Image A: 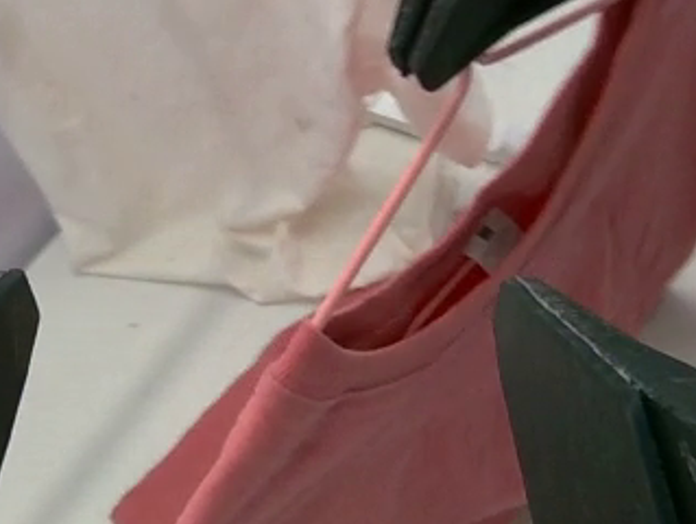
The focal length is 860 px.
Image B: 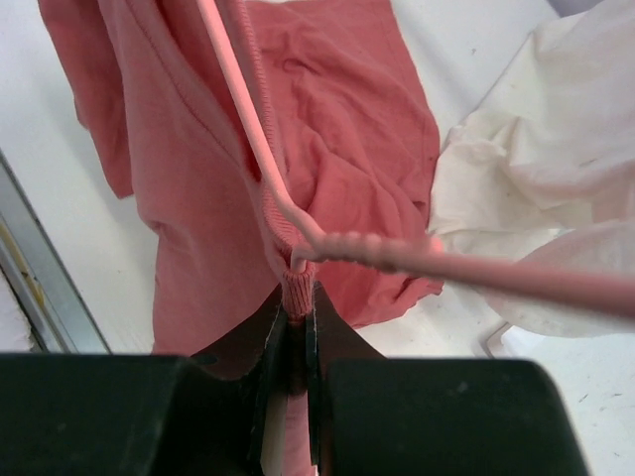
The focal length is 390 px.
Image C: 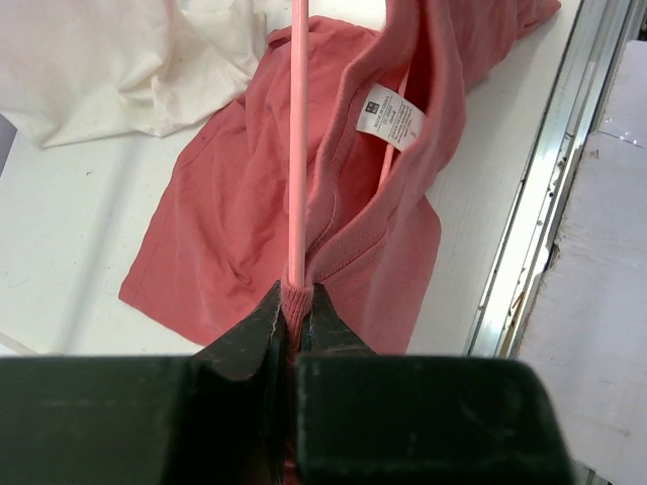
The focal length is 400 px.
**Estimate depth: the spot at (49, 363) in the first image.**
about 0.790 metres

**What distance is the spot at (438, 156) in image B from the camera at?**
about 0.444 metres

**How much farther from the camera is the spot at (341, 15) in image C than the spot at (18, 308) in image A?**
0.315 metres

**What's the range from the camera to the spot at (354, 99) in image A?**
about 0.598 metres

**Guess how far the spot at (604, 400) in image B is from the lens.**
about 0.418 metres

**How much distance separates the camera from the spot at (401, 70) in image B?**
about 0.463 metres

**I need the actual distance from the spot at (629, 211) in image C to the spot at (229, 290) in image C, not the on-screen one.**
about 0.393 metres

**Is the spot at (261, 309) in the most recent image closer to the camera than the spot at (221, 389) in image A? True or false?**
true

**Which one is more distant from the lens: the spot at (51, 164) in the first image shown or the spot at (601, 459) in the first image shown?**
the spot at (51, 164) in the first image shown

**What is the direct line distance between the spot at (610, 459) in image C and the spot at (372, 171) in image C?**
about 0.343 metres

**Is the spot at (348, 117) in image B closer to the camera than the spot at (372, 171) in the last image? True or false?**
false

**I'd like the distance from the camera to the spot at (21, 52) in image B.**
about 0.378 metres

